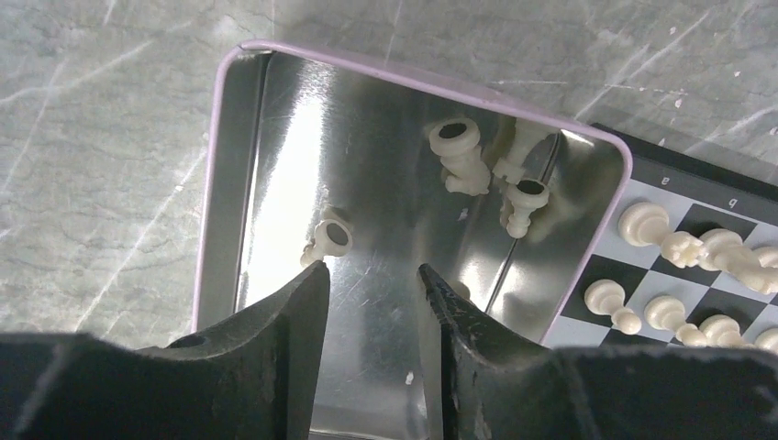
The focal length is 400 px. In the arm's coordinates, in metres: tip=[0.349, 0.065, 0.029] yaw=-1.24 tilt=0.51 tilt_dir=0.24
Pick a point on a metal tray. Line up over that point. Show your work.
Metal tray: pixel (325, 114)
Spot straight below the gripper: (371, 244)
Error right in the picture ≈ -0.016 m
Error up in the picture ≈ 0.054 m
Picture right, in the arm's axes = (cos(yaw), sin(yaw)) = (cos(-1.24), sin(-1.24)) = (0.325, -0.946)
Picture up, in the arm's axes = (-sin(yaw), cos(yaw)) = (0.946, 0.325)
Move = error right · picture right + error up · picture up = -0.016 · (0.325, -0.946) + 0.054 · (0.946, 0.325) = (0.046, 0.033) m
Target = tip + move = (0.349, 0.065) + (0.046, 0.033) = (0.395, 0.098) m
Length of the move = √(0.046² + 0.033²) = 0.057 m
Lined up to begin with (within 0.02 m)? 0.057 ≥ 0.02, so no
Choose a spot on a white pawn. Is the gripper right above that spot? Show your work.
White pawn: pixel (604, 295)
Spot straight below the gripper: (371, 244)
Error right in the picture ≈ 0.095 m
Error up in the picture ≈ -0.016 m
Picture right, in the arm's axes = (cos(yaw), sin(yaw)) = (cos(-1.24), sin(-1.24)) = (0.325, -0.946)
Picture up, in the arm's axes = (-sin(yaw), cos(yaw)) = (0.946, 0.325)
Move = error right · picture right + error up · picture up = 0.095 · (0.325, -0.946) + (-0.016) · (0.946, 0.325) = (0.016, -0.095) m
Target = tip + move = (0.349, 0.065) + (0.016, -0.095) = (0.365, -0.030) m
Length of the move = √(0.016² + (-0.095)²) = 0.096 m
Lined up (within 0.02 m)? 0.096 ≥ 0.02, so no
